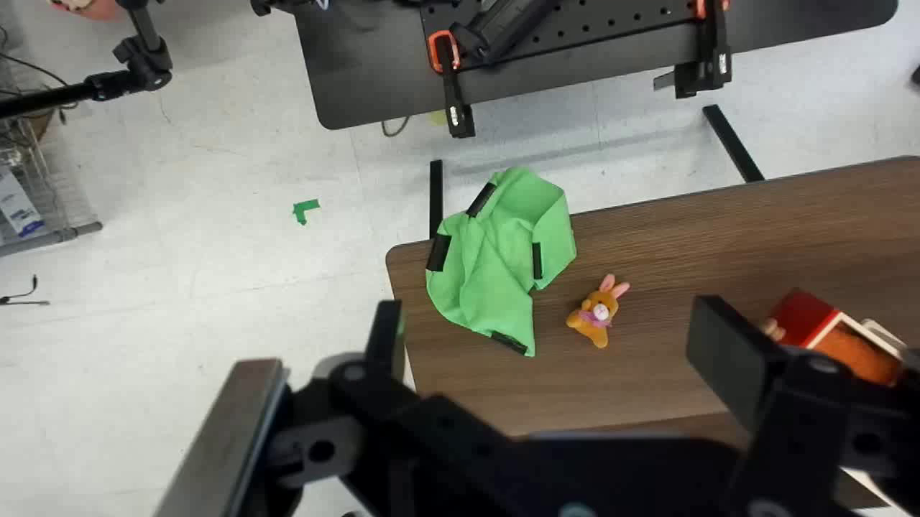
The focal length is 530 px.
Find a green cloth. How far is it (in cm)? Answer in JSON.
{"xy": [497, 266], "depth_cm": 66.1}
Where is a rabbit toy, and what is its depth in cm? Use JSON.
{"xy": [597, 309], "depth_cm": 64.6}
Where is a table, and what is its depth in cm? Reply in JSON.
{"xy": [682, 244], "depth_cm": 64.3}
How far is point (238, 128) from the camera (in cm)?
142.9
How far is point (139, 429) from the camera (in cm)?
174.1
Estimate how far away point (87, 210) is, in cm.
154.4
